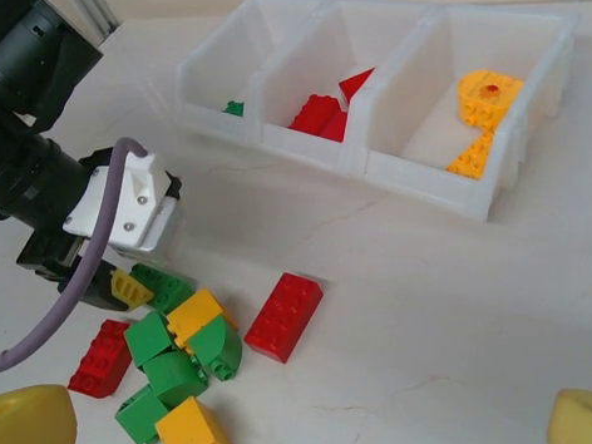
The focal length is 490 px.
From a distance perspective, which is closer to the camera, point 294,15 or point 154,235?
point 154,235

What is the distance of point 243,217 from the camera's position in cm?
47.2

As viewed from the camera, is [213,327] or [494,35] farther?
[494,35]

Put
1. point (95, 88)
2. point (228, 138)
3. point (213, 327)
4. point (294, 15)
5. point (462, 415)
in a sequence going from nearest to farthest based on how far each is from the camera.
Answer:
1. point (462, 415)
2. point (213, 327)
3. point (228, 138)
4. point (294, 15)
5. point (95, 88)

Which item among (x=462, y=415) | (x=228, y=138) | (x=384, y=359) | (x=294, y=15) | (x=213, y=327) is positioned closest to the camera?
(x=462, y=415)

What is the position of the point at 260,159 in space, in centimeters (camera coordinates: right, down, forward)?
(-3.7, -6.5, 51.9)

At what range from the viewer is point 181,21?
0.795 metres

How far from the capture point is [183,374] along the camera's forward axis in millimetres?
357

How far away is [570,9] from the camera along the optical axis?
510 millimetres

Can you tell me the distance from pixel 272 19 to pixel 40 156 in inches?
13.98

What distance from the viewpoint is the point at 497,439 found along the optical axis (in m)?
0.287

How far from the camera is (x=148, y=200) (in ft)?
1.021

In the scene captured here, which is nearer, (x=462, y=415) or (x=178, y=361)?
(x=462, y=415)

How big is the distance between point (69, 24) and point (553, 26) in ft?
1.165

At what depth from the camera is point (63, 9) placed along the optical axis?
86.6 centimetres

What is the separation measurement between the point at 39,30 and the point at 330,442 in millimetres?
306

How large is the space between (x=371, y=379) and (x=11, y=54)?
299 millimetres

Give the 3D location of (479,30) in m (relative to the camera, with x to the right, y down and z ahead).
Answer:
(0.162, -0.169, 0.435)

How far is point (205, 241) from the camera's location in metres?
0.470

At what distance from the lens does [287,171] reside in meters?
0.494

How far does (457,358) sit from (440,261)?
0.258ft

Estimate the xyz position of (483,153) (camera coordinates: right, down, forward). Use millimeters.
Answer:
(156, -57, 409)

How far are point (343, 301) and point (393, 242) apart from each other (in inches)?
2.56
